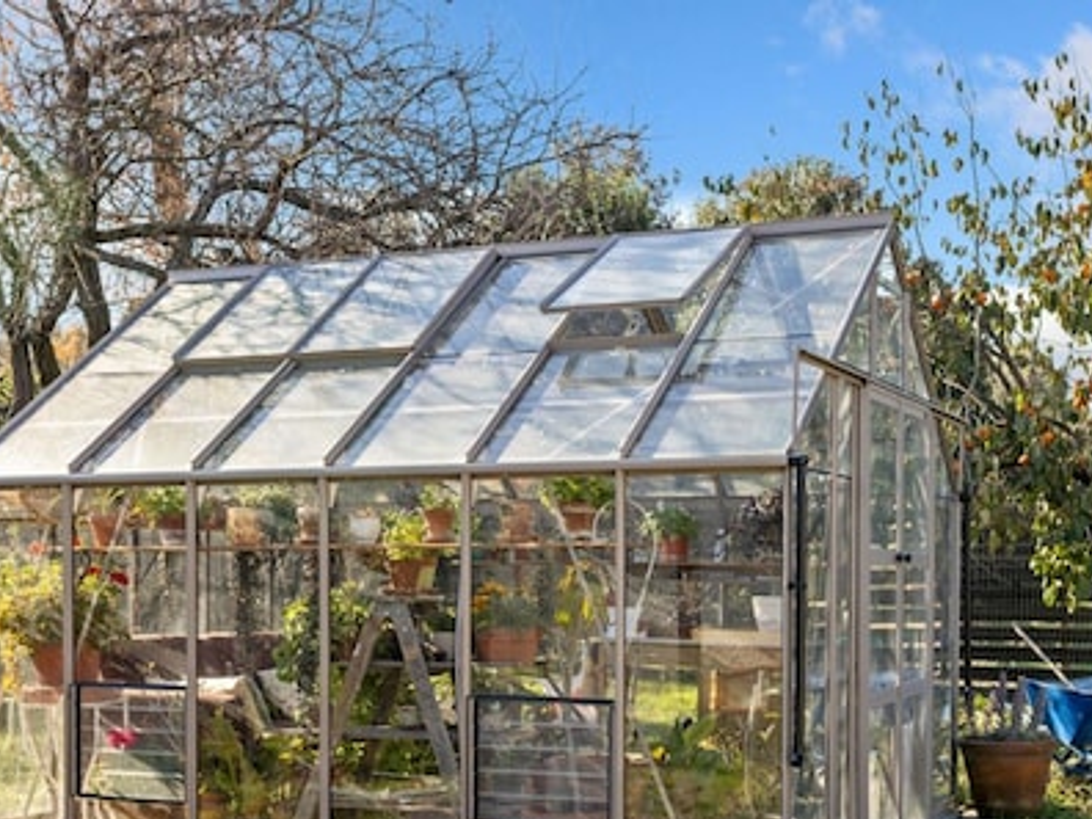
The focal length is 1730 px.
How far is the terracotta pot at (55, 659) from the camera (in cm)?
779.7
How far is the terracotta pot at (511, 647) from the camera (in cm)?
694.9
